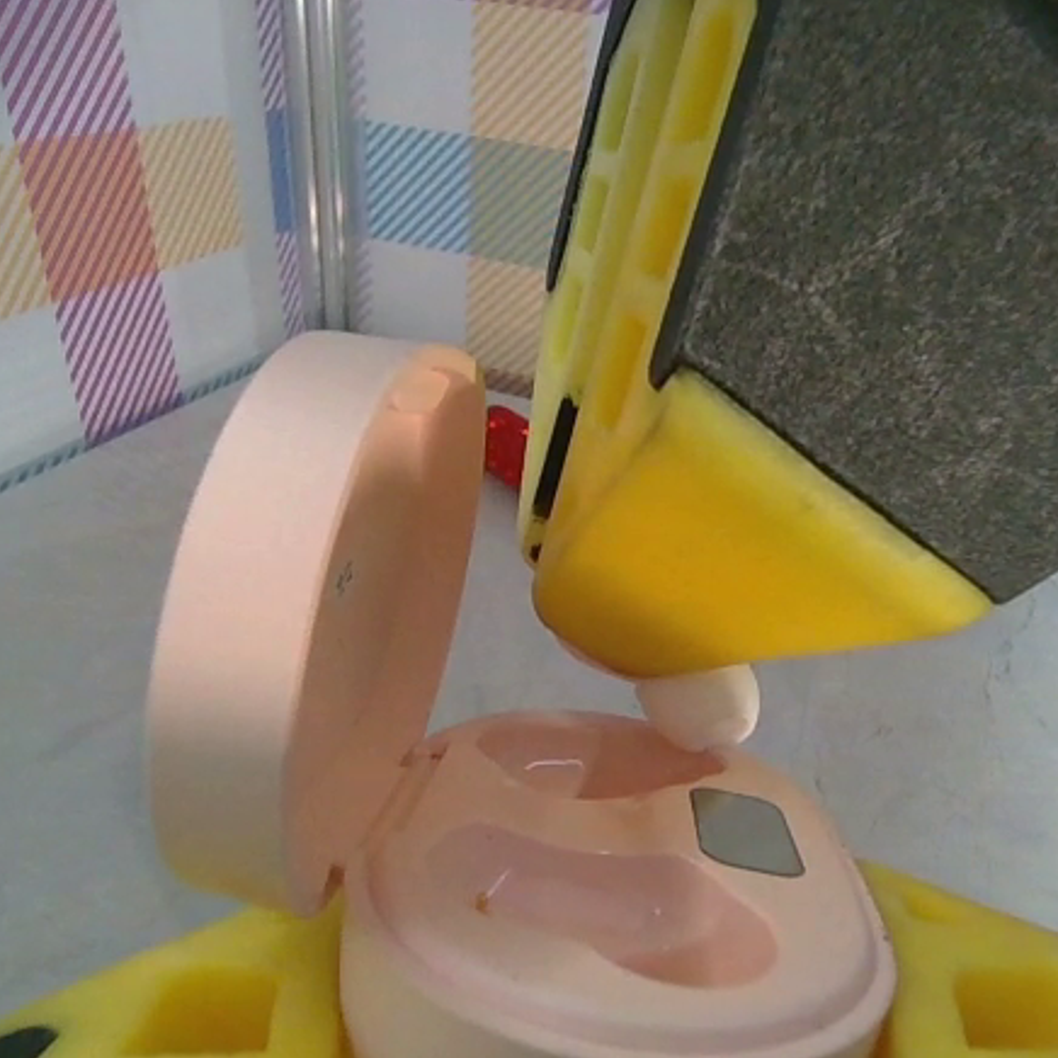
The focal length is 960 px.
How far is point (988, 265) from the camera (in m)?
0.063
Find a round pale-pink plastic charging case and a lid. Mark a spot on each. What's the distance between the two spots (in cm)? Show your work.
Round pale-pink plastic charging case: at (564, 976), depth ≈ 5.3 cm
Lid: at (311, 605), depth ≈ 4.8 cm
Offset in the image plane ≈ 2.4 cm
Depth offset = 5.3 − 4.8 = 0.5 cm
Straight-line distance = √(offset in the image plane² + depth offset²) = √(2.4² + 0.5²) = 2.5 cm
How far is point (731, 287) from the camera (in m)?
0.062
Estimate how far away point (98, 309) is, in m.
0.590
